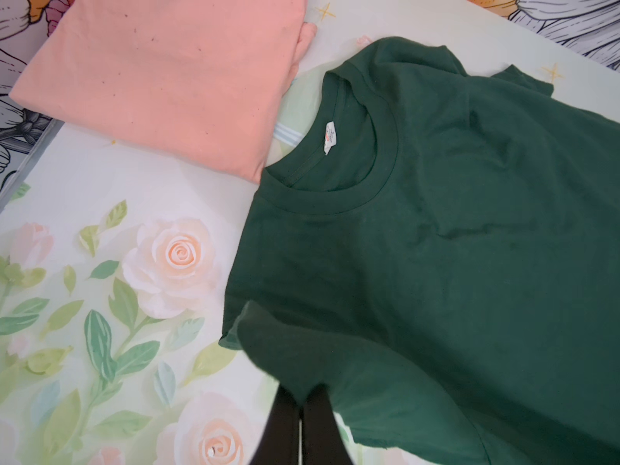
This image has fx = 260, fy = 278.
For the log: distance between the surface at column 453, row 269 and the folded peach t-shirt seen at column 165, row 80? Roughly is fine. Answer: 0.36 m
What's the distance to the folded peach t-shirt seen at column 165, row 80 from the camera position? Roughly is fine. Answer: 0.27 m
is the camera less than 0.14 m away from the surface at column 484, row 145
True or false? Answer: False
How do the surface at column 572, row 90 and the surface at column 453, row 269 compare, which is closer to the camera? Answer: The surface at column 453, row 269
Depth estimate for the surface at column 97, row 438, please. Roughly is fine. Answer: 0.23 m
